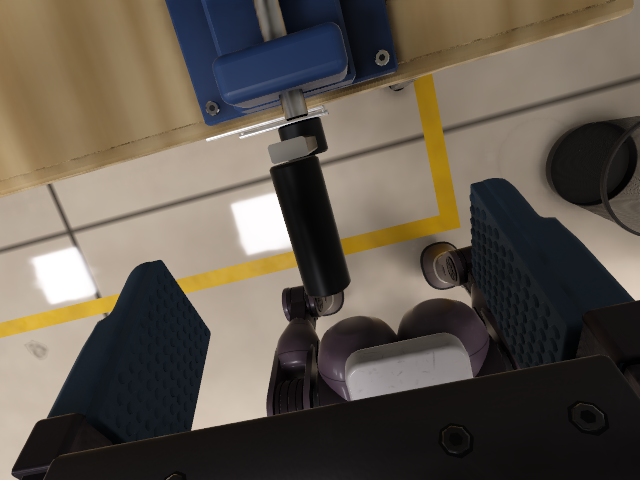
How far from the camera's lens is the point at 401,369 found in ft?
1.938

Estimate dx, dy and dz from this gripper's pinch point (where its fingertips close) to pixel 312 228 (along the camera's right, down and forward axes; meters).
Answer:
(-0.004, -0.014, 0.037)

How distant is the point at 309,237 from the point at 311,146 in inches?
1.78

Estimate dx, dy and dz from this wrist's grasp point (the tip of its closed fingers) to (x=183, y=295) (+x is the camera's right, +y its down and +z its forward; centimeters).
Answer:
(-4.7, 1.0, 0.2)

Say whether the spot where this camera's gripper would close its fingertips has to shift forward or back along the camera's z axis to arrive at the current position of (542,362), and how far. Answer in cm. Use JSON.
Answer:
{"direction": "back", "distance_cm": 4.1}

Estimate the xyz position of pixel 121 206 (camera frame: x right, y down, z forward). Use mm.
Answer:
(-581, -98, 1173)

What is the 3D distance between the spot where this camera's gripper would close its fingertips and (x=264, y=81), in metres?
0.121

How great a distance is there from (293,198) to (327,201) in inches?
0.61

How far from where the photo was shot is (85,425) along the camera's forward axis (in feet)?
0.277

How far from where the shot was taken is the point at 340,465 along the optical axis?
0.058 m

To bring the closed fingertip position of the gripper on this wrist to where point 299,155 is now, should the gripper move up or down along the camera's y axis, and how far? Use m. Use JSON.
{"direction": "up", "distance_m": 0.044}

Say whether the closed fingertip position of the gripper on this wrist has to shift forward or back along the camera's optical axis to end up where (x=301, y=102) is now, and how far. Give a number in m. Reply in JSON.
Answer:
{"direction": "forward", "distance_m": 0.094}

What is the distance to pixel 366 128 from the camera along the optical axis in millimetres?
1077

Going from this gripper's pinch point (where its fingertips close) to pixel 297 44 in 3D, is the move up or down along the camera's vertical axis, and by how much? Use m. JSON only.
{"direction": "up", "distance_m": 0.107}

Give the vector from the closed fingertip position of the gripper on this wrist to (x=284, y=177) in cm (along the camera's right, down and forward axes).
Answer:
(-1.6, -3.4, 3.2)

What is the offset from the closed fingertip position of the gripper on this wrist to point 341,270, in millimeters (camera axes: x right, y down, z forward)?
(8, 5, 45)

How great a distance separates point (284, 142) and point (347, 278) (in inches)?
2.56

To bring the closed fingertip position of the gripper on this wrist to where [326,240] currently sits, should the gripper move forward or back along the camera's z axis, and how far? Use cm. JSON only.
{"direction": "forward", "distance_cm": 4.0}

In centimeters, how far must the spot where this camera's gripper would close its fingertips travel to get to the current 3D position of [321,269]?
4.1

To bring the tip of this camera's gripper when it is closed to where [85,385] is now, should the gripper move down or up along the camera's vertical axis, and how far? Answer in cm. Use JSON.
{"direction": "down", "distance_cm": 2.4}
